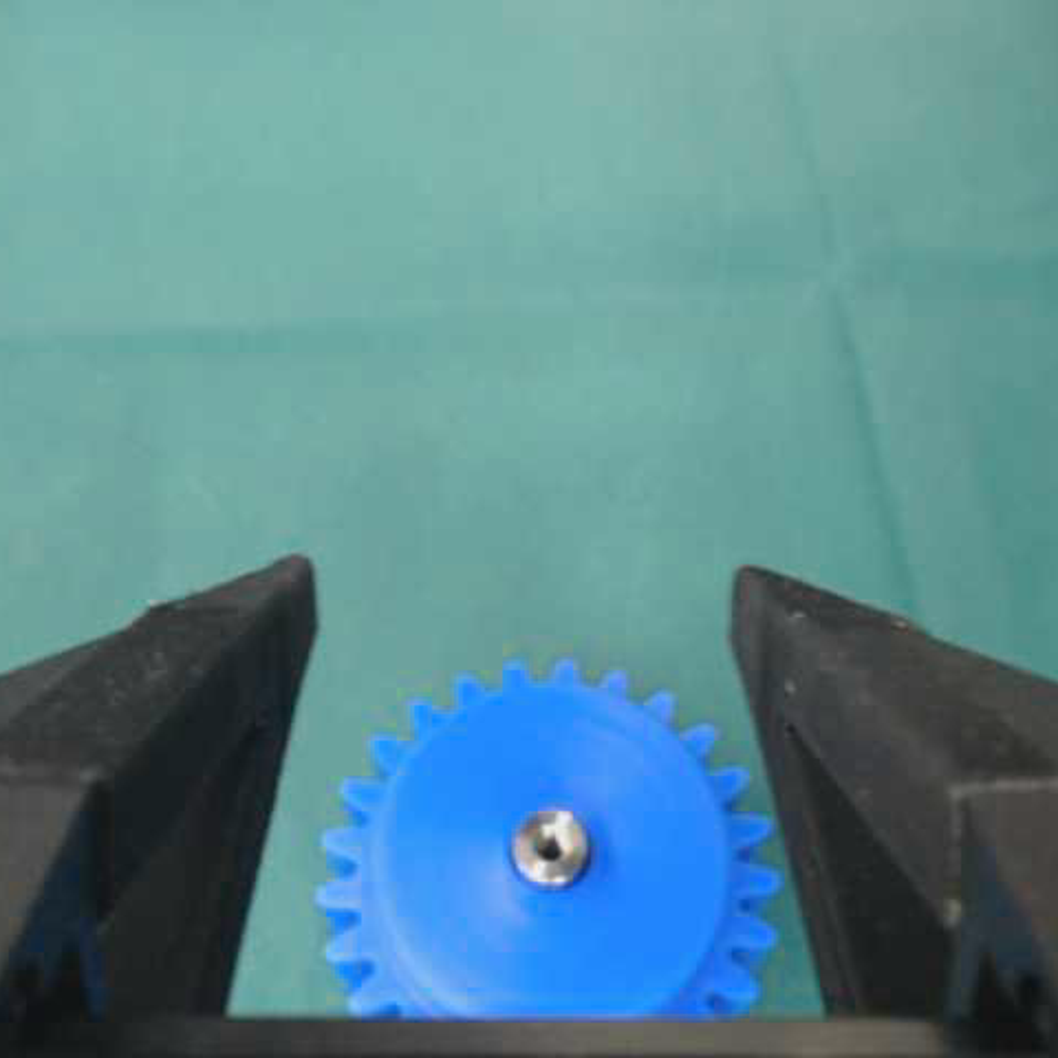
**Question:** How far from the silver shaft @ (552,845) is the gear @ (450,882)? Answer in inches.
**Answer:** It comes to 0.7in.

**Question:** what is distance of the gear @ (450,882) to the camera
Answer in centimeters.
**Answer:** Roughly 23.1cm.

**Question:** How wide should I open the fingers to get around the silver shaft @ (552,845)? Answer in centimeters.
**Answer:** Approximately 1.2cm.

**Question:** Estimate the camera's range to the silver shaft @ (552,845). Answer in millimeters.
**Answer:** About 232mm.

